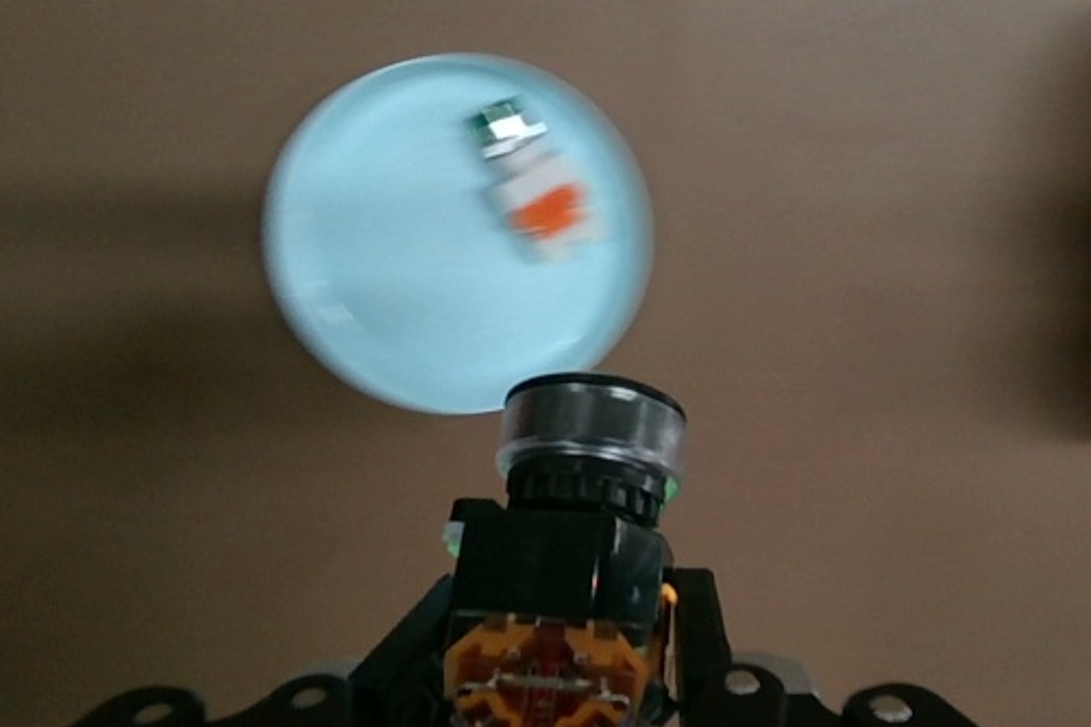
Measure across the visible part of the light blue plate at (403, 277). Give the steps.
Actual size ≈ 19.5 cm
Opposite edges: (281, 309), (628, 152)
Size in pixels = √((628 − 281)² + (309 − 152)²) = 381 px
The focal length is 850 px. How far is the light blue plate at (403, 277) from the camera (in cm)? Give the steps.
Depth = focal length × actual size ÷ size in pixels = 850 × 19.5 ÷ 381 = 43.5 cm
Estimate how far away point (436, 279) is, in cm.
44.2
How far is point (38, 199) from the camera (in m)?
0.413
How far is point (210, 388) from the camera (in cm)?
44.9
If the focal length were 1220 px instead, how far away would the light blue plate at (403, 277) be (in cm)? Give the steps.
Depth = focal length × actual size ÷ size in pixels = 1220 × 19.5 ÷ 381 = 62.4 cm
